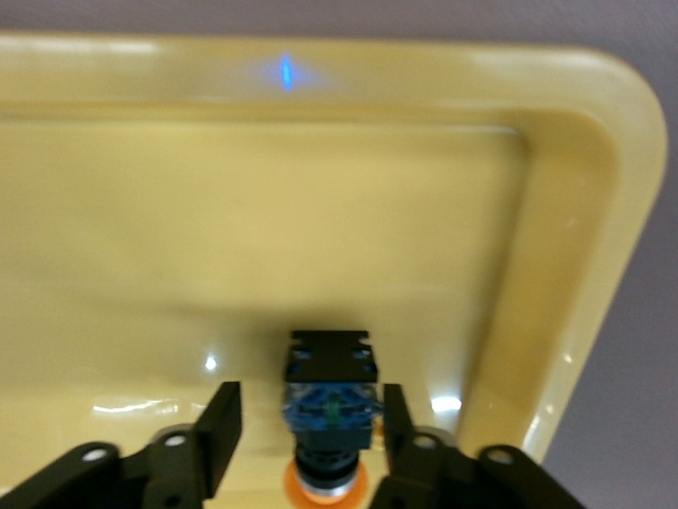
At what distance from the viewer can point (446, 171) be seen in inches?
5.57

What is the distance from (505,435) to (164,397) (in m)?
0.156

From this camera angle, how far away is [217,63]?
0.334ft

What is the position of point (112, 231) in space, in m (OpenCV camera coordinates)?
(-0.081, -0.009, 0.144)

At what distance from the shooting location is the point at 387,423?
0.434 feet

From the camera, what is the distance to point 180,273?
0.154 metres

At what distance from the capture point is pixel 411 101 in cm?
11.2

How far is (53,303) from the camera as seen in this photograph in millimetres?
156

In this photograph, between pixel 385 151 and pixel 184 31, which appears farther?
pixel 385 151

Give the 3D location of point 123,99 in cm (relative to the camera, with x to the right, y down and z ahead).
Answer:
(-5.5, -3.9, 10.2)

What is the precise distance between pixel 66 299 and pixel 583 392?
233mm

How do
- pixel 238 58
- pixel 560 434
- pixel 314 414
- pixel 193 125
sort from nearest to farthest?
pixel 238 58 → pixel 193 125 → pixel 314 414 → pixel 560 434

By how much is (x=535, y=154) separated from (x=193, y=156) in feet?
0.377

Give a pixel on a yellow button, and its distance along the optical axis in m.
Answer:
[328, 399], 0.152 m

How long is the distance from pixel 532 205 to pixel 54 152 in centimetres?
16.2

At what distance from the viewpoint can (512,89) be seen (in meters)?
0.112

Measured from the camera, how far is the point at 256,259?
15.3cm

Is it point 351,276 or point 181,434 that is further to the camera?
point 351,276
